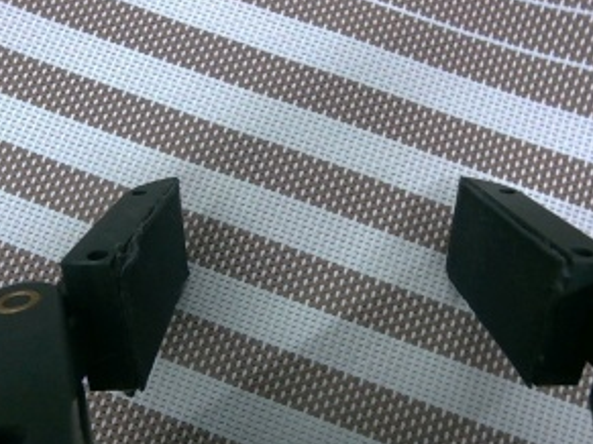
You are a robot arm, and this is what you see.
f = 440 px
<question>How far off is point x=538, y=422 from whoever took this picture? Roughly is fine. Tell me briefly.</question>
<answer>Looks like 10cm.</answer>
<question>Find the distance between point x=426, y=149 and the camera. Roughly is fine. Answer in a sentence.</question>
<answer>Its depth is about 12cm.</answer>
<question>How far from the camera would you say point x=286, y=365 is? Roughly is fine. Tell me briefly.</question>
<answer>11cm or so.</answer>
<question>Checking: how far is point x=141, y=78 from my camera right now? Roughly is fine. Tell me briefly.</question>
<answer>Estimated at 12cm.</answer>
